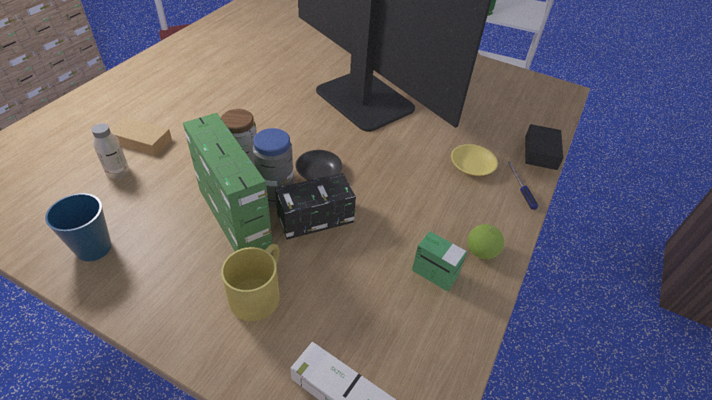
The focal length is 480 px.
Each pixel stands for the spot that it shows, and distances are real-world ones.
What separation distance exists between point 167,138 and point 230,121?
22.1 cm

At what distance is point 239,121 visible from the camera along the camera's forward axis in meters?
0.905

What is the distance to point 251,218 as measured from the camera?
0.785m

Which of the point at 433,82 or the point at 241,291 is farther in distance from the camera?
the point at 433,82

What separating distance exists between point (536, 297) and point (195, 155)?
1.453 metres

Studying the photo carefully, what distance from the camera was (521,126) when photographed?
1.169 meters

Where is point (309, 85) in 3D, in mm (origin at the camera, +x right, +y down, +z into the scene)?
(-120, -297, 1240)

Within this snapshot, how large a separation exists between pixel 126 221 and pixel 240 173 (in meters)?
0.292

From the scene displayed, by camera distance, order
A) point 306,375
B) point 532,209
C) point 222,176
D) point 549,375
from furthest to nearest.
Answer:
point 549,375 → point 532,209 → point 222,176 → point 306,375

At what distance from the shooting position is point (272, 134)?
0.859m

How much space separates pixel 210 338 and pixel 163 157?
1.483 ft

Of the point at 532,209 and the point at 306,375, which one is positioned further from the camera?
the point at 532,209

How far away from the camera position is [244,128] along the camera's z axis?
35.41 inches

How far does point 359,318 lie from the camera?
0.780m

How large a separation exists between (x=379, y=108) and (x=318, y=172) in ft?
0.885

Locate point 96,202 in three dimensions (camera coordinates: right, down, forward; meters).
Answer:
(-0.437, 0.005, 0.805)

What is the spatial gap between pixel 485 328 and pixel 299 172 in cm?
46.5

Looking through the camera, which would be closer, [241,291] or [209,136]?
[241,291]

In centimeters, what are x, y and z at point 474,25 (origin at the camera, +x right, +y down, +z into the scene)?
(20.7, -30.5, 83.8)

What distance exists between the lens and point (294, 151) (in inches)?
41.55

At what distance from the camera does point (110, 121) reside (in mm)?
1090

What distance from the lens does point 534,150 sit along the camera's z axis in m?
1.050

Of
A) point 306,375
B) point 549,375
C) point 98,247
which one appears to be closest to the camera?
point 306,375
